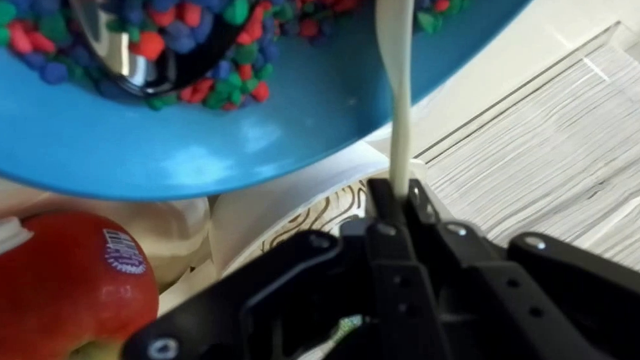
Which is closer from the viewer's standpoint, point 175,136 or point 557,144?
point 175,136

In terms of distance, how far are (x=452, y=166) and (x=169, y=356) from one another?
390mm

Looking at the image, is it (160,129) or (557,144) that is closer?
(160,129)

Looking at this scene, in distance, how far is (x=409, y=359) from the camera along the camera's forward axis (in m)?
0.08

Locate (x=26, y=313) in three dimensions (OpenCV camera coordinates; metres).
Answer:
(-0.104, 0.047, 0.166)

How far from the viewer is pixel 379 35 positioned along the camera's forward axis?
0.14 meters

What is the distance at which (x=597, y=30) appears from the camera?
16.90 inches

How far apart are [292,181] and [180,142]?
0.11m

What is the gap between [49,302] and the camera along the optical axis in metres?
0.17

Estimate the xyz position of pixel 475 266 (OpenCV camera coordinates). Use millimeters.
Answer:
(34, 19, 106)

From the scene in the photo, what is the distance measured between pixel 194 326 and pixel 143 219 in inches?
6.23

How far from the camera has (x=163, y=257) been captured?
26.9cm

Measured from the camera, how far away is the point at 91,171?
10.3cm

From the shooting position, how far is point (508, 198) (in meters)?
0.42

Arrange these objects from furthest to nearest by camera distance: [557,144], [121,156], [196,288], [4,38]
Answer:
[557,144], [196,288], [121,156], [4,38]

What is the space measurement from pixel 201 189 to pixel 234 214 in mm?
122

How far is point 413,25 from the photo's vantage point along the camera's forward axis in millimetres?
152
